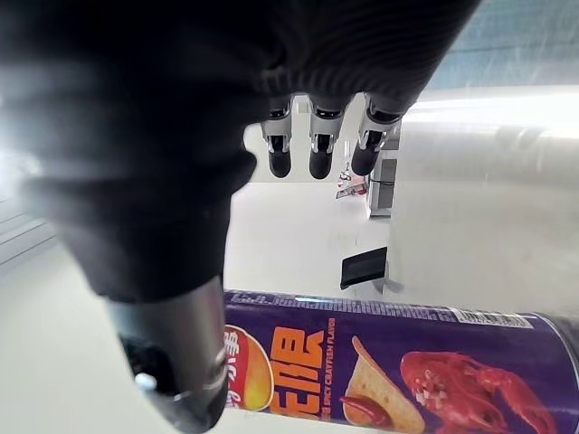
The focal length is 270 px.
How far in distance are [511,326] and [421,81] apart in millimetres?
114

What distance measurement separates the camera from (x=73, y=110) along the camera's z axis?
0.045m

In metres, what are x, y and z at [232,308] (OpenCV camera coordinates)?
(-0.025, 0.040, 0.136)

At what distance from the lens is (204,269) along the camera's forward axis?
2.55 inches

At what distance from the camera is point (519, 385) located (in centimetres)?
10.8

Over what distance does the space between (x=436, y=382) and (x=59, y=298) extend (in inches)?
62.62

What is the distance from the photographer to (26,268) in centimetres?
147.2

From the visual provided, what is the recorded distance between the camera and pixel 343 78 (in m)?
0.070

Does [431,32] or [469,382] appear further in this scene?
[469,382]

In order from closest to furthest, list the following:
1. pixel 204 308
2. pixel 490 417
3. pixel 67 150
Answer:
pixel 67 150
pixel 204 308
pixel 490 417

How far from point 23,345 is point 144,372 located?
1.397 metres

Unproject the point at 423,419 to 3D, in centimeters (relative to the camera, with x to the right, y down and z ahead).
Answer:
(5.8, 7.8, 11.1)

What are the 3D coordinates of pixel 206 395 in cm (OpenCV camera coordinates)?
(-2.1, 4.7, 7.6)

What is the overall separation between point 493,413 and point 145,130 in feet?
0.503

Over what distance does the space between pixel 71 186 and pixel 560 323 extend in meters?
0.185

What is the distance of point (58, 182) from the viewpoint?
49 millimetres

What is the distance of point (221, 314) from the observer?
0.247ft

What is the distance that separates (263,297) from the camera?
14.0cm

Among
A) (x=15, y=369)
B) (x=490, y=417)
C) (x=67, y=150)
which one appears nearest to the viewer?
(x=67, y=150)

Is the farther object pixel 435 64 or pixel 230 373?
pixel 230 373

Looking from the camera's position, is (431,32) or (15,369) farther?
(15,369)

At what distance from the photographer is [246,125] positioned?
5.9 cm
